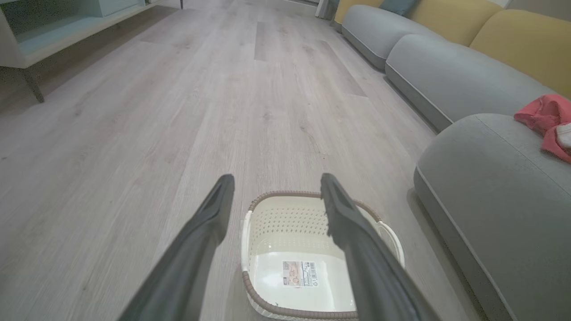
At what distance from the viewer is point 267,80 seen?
1309 mm

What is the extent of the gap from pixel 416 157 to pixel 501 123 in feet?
1.519

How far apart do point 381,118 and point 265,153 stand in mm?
761

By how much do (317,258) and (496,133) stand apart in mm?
549

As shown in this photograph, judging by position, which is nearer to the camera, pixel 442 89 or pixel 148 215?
pixel 148 215

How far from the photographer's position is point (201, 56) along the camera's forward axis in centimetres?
139.2

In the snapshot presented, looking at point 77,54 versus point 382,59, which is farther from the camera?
point 382,59

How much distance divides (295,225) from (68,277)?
500 millimetres

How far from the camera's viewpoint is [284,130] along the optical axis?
3.126 feet

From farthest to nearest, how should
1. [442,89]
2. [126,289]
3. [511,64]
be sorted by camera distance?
[511,64]
[442,89]
[126,289]

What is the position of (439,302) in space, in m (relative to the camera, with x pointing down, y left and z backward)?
(0.376, -0.390, -0.522)

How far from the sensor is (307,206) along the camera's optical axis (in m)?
0.526

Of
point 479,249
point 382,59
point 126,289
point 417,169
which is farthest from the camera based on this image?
point 382,59

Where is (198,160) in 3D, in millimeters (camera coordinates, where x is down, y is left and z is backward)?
(25, 284, -728)

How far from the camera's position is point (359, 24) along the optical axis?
221.2 centimetres

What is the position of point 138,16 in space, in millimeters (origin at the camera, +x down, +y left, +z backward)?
(-1145, 1211, -1770)

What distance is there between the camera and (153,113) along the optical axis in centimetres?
86.9

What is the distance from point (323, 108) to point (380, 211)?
64.8 cm

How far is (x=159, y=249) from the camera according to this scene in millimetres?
501

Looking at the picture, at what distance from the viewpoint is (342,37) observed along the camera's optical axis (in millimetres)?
2693

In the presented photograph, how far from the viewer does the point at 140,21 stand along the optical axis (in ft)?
5.584

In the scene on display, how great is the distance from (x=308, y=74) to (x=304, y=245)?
1.251 meters

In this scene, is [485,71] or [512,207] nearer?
[512,207]
